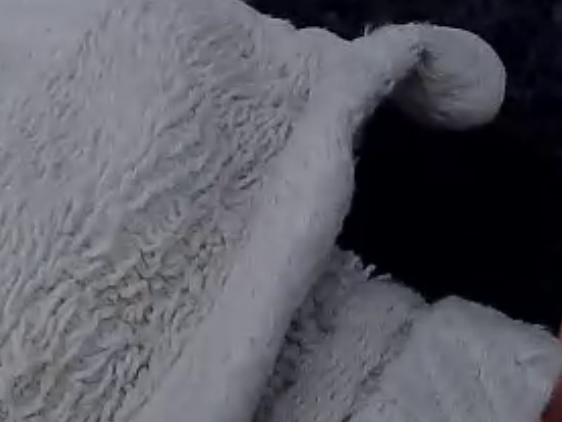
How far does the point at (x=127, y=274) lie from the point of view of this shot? About 11.8 centimetres
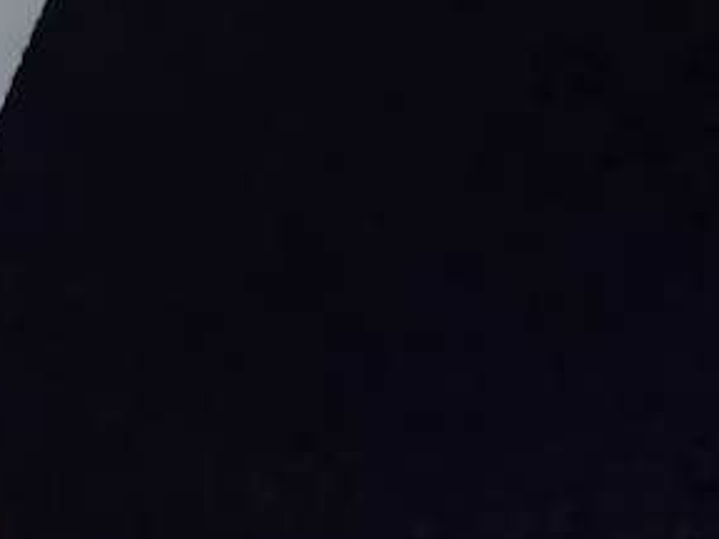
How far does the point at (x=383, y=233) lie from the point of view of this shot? About 39.5 centimetres
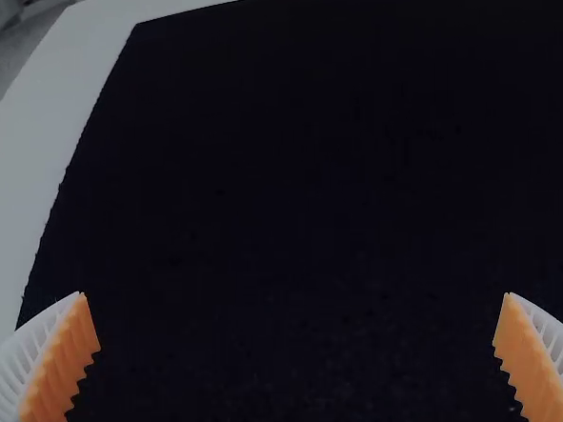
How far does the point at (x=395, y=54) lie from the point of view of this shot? About 46.7 centimetres
